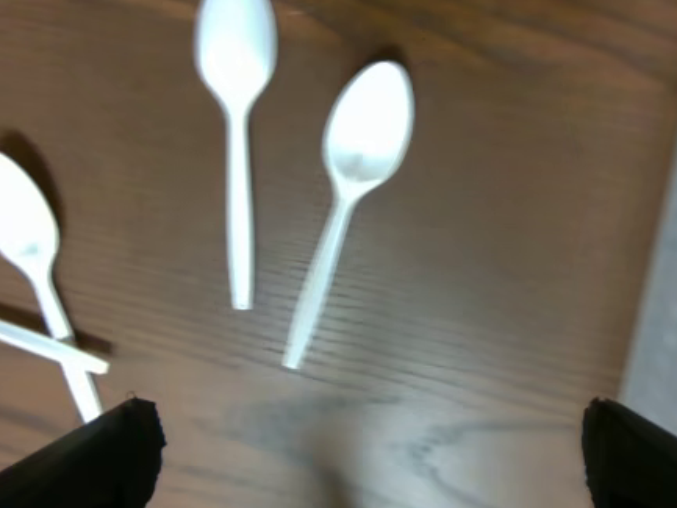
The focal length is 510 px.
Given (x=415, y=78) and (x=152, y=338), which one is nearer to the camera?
(x=415, y=78)

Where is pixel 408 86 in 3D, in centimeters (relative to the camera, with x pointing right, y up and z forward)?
(3.4, 8.1, 24.4)

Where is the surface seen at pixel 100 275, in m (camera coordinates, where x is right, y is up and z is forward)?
(-0.129, -0.012, 0.284)

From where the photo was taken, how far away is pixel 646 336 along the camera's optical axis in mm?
264

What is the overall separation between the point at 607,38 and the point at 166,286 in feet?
0.840

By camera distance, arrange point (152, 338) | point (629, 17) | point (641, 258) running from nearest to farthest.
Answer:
point (629, 17), point (641, 258), point (152, 338)

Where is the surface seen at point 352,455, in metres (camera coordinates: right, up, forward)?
(0.009, -0.118, 0.299)

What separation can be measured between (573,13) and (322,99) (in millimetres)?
124

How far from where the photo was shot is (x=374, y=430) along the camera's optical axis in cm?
29.3

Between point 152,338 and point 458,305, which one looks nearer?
point 458,305

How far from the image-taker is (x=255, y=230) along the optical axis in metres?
0.269

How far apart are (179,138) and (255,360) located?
0.414ft

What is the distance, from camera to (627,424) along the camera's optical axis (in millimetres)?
78

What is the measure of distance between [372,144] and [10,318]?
226mm

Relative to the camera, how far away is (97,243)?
0.279 m

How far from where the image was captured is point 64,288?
0.944 ft

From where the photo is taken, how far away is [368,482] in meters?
0.302

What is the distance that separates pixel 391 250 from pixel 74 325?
183 millimetres

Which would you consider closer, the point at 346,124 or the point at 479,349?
the point at 346,124

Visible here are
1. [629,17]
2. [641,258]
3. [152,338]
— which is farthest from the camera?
[152,338]

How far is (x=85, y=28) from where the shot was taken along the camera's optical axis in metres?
0.251

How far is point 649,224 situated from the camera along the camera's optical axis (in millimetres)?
250

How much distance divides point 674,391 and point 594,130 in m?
0.153
